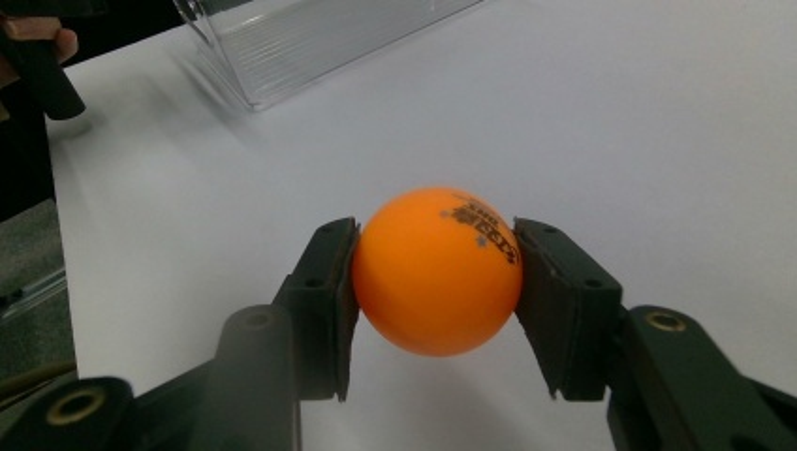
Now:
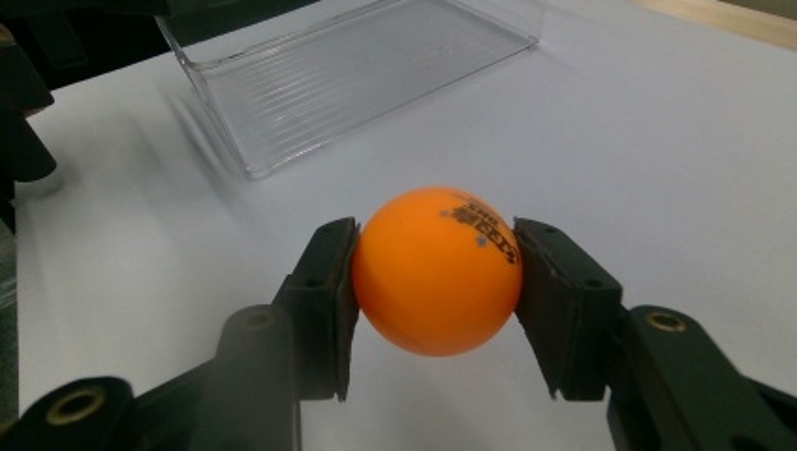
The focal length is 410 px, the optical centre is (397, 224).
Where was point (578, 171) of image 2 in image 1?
[539, 79]
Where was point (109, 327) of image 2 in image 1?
[137, 221]
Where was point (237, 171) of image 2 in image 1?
[241, 106]
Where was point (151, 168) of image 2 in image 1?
[166, 110]
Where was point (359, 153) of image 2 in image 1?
[348, 83]
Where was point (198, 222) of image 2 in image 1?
[208, 144]
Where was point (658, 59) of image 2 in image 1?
out of view
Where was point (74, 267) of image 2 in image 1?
[104, 184]
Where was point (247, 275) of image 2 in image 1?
[252, 176]
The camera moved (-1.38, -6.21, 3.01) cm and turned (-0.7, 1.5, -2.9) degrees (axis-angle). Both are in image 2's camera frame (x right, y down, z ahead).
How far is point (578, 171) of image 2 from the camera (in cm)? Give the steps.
Same point in image 1: (539, 79)
Lens distortion: small
With the camera's turn undone = (539, 79) rotated by (0.7, -1.5, 2.9) degrees = (535, 82)
Disparity in y = 82 - 171 = -89 px
Pixels from centre = 82 - 224 = -142 px
Depth = (focal length * move down - pixels from centre * move ahead) / disparity = (410 * (-6.21) - (-142) * 3.01) / (-89) = (-2546.1 - (-427.42)) / (-89) = -2118.68 / (-89) = 23.8 cm
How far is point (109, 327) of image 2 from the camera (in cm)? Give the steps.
Same point in image 1: (137, 221)
Lens distortion: small
With the camera's turn undone = (137, 221) rotated by (0.7, -1.5, 2.9) degrees = (122, 202)
Disparity in y = 202 - 327 = -125 px
Pixels from centre = 202 - 224 = -22 px
Depth = (focal length * move down - pixels from centre * move ahead) / disparity = (410 * (-6.21) - (-22) * 3.01) / (-125) = (-2546.1 - (-66.22)) / (-125) = -2479.88 / (-125) = 19.8 cm
